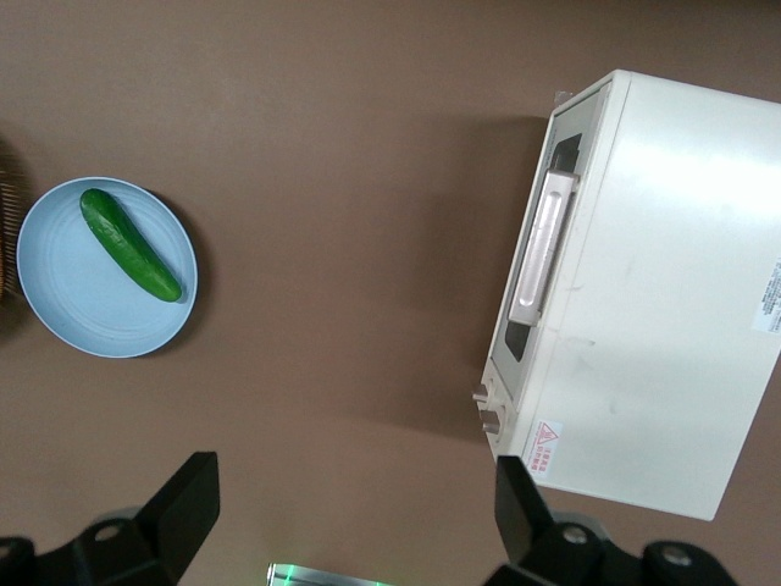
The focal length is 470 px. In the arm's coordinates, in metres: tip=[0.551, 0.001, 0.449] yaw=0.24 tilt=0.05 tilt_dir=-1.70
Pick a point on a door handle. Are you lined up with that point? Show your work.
Door handle: pixel (537, 255)
Going straight down, the gripper lands at: (396, 273)
Error right in the picture ≈ 0.126 m
Error up in the picture ≈ 0.039 m
Picture right, in the arm's axes = (cos(yaw), sin(yaw)) = (cos(0.24), sin(0.24)) = (0.971, 0.238)
Picture up, in the arm's axes = (-sin(yaw), cos(yaw)) = (-0.238, 0.971)
Move = error right * picture right + error up * picture up = 0.126 * (0.971, 0.238) + 0.039 * (-0.238, 0.971) = (0.113, 0.068) m
Target = tip + move = (0.551, 0.001) + (0.113, 0.068) = (0.664, 0.069) m
Length of the move = sqrt(0.113^2 + 0.068^2) = 0.132 m
Lined up (within 0.02 m)? 0.132 >= 0.02, so no
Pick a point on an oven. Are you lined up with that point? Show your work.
Oven: pixel (659, 293)
Going straight down, the gripper lands at: (396, 273)
Error right in the picture ≈ 0.223 m
Error up in the picture ≈ 0.007 m (measured in the arm's xy plane; from this camera angle, the point appears below the landing spot)
Picture right, in the arm's axes = (cos(yaw), sin(yaw)) = (cos(0.24), sin(0.24)) = (0.971, 0.238)
Picture up, in the arm's axes = (-sin(yaw), cos(yaw)) = (-0.238, 0.971)
Move = error right * picture right + error up * picture up = 0.223 * (0.971, 0.238) + 0.007 * (-0.238, 0.971) = (0.215, 0.060) m
Target = tip + move = (0.551, 0.001) + (0.215, 0.060) = (0.766, 0.061) m
Length of the move = sqrt(0.215^2 + 0.060^2) = 0.223 m
Lined up (within 0.02 m)? 0.223 >= 0.02, so no
